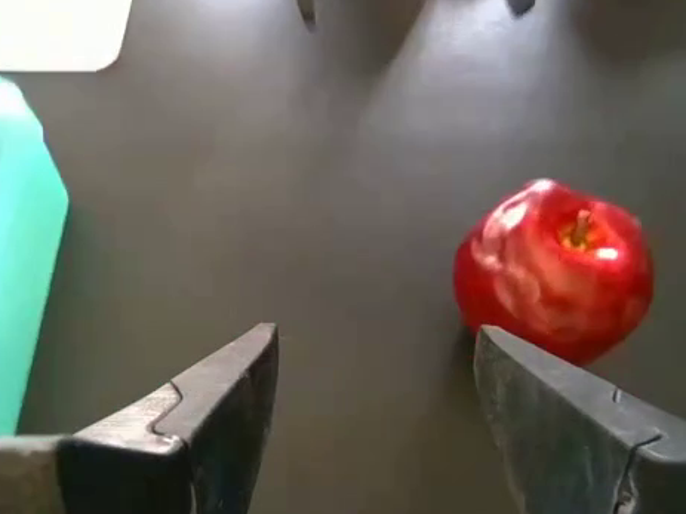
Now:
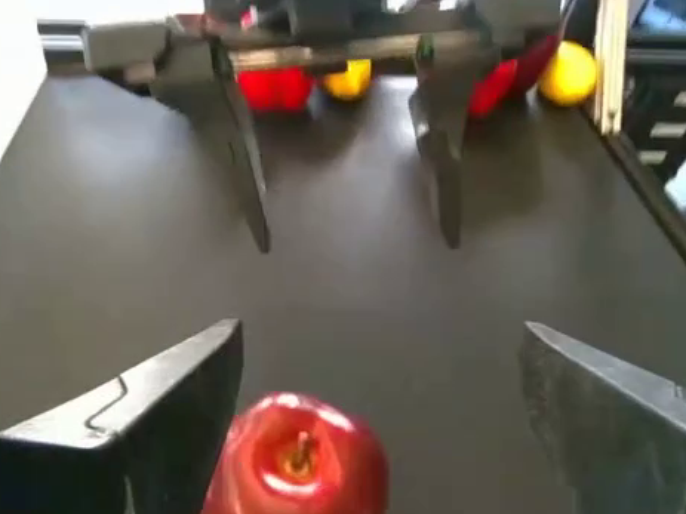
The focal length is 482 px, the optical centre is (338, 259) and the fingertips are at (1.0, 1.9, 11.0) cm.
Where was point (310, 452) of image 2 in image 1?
[587, 232]
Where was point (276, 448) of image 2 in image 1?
[554, 224]
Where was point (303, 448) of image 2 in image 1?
[583, 225]
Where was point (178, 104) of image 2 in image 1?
out of view
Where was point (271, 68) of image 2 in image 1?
out of view
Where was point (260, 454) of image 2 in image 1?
[539, 228]
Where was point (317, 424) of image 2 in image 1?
[589, 208]
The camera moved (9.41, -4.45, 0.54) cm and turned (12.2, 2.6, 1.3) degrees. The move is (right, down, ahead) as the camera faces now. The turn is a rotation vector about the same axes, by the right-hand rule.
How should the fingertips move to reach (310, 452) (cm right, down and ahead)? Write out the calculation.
Same point in image 1: (587, 232)
Lens distortion: small
With the camera's turn undone = (587, 232) rotated by (-12.2, -2.6, -1.3) degrees = (563, 329)
Disparity in x = 563 - 310 = 253 px
Pixels from centre = 563 - 338 = 225 px
Depth = (focal length * move right - pixels from centre * move ahead) / disparity = (482 * 9.41 - 225 * 0.54) / 253 = (4535.62 - 121.5) / 253 = 4414.12 / 253 = 17.4 cm
Right of the camera = (x - centre x) * depth / focal length = (310 - 338) * 17.4 / 482 = -1.0 cm
Down from the camera = (y - centre y) * depth / focal length = (452 - 259) * 17.4 / 482 = 7.0 cm
Offset = (right, down, depth) - fingertips = (-1.0, 7.0, 17.4) - (1.0, 1.9, 11.0) = (-2.0, 5.1, 6.4) cm
If I closed now, would that point be between the fingertips? no
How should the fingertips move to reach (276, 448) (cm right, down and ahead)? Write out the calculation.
Same point in image 1: (554, 224)
Lens distortion: small
With the camera's turn undone = (554, 224) rotated by (-12.2, -2.6, -1.3) degrees = (530, 322)
Disparity in x = 530 - 276 = 254 px
Pixels from centre = 530 - 338 = 192 px
Depth = (focal length * move right - pixels from centre * move ahead) / disparity = (482 * 9.41 - 192 * 0.54) / 254 = (4535.62 - 103.68) / 254 = 4431.94 / 254 = 17.4 cm
Right of the camera = (x - centre x) * depth / focal length = (276 - 338) * 17.4 / 482 = -2.2 cm
Down from the camera = (y - centre y) * depth / focal length = (448 - 259) * 17.4 / 482 = 6.8 cm
Offset = (right, down, depth) - fingertips = (-2.2, 6.8, 17.4) - (1.0, 1.9, 11.0) = (-3.2, 4.9, 6.4) cm
If I closed now, would that point be between the fingertips? no
